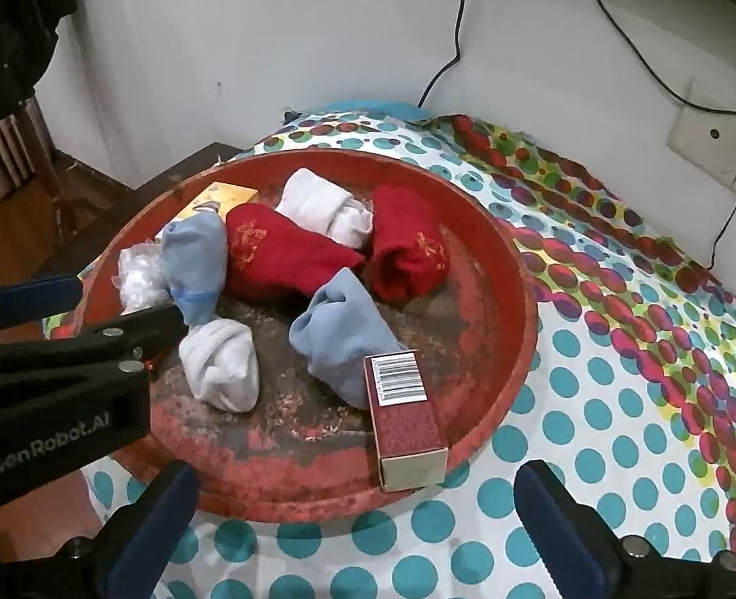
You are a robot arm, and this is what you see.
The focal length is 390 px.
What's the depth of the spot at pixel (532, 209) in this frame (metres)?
0.380 m

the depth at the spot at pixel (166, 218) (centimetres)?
31.5 cm

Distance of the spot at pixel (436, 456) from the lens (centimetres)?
14.7 cm

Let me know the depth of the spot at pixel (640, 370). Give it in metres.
0.256 m

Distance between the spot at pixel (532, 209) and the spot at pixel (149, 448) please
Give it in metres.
0.399 m

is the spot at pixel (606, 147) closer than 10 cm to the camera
no

